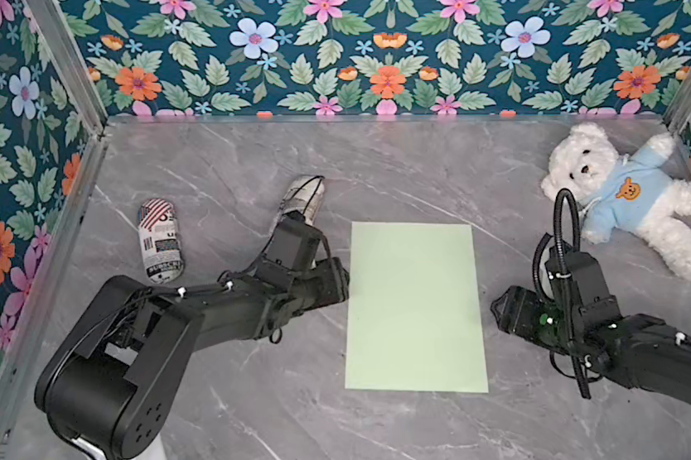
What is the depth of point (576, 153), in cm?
105.4
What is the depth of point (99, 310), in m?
0.517
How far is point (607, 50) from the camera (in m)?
1.144
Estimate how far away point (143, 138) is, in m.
1.213
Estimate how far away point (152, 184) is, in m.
1.139
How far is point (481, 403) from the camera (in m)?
0.875
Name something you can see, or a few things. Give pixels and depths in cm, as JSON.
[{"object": "striped drink can", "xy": [163, 256], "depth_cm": 99.0}, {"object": "white teddy bear blue hoodie", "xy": [612, 189], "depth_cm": 102.9}]
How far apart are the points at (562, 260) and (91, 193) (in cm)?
83.9
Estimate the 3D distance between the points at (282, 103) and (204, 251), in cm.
36.3
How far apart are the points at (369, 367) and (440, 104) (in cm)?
56.5
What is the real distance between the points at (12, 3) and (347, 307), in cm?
73.4
